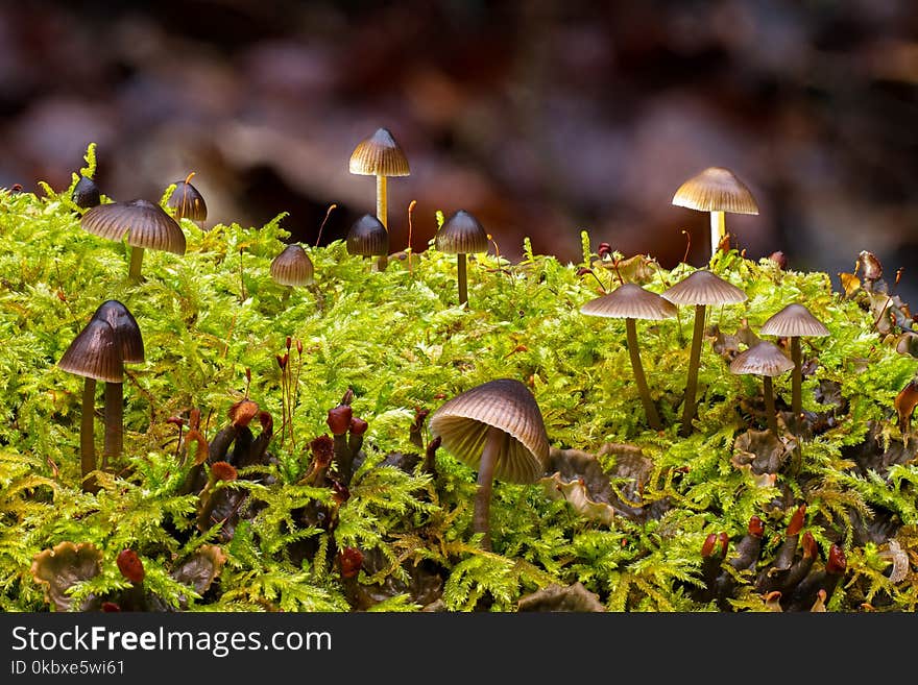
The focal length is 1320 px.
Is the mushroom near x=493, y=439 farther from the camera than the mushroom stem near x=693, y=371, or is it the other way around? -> Farther: the mushroom stem
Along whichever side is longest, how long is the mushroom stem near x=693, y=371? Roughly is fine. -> Roughly 0.02 meters.
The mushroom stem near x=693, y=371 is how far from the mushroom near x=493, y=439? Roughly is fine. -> 0.05 meters or so.
